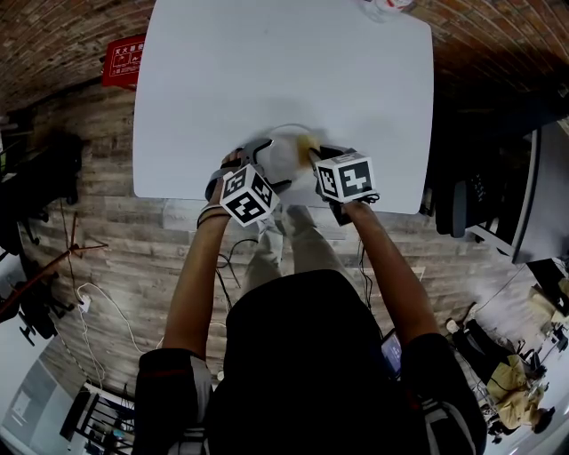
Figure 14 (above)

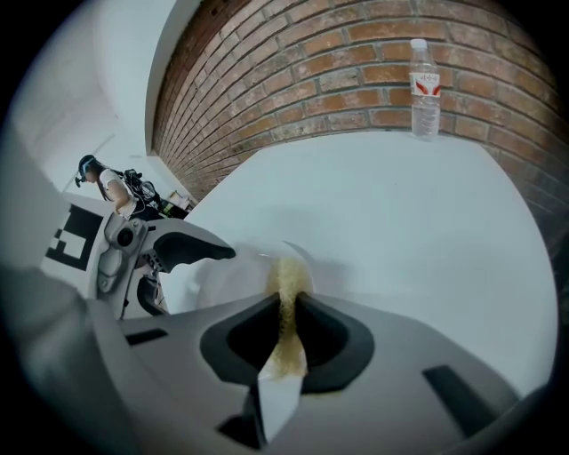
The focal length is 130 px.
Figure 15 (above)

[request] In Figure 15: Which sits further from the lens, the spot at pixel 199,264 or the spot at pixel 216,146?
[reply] The spot at pixel 216,146.
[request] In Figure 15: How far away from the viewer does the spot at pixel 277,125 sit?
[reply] 17.2 inches.
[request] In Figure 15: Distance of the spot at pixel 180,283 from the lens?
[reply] 7.4 inches.
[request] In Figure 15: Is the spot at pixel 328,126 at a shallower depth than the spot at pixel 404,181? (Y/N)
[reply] N.
